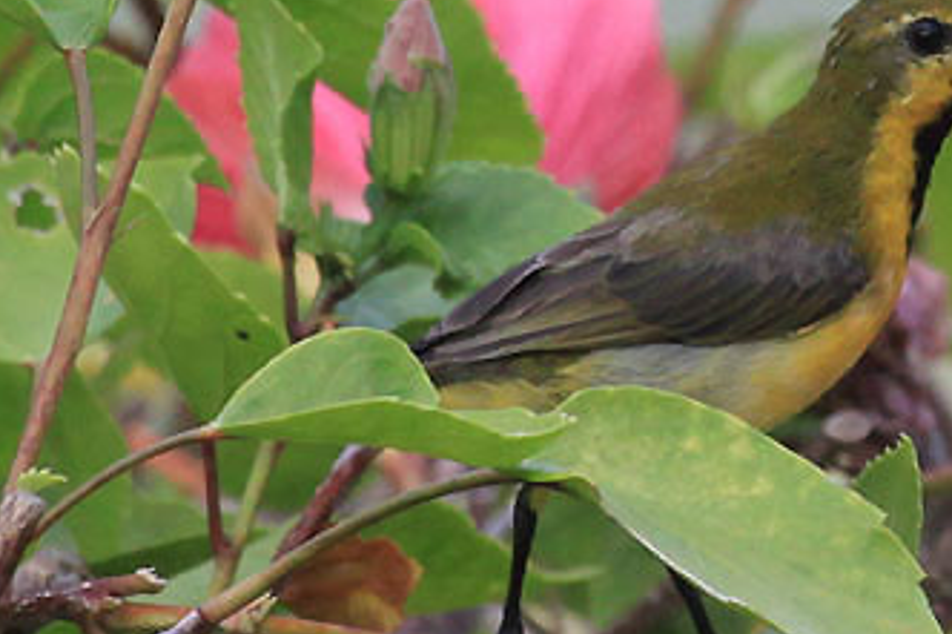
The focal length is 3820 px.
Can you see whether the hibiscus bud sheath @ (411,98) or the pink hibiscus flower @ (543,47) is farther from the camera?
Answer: pink hibiscus flower
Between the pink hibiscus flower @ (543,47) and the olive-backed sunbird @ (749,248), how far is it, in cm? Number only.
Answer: 5.3
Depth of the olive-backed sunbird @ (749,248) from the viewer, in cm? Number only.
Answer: 53.1
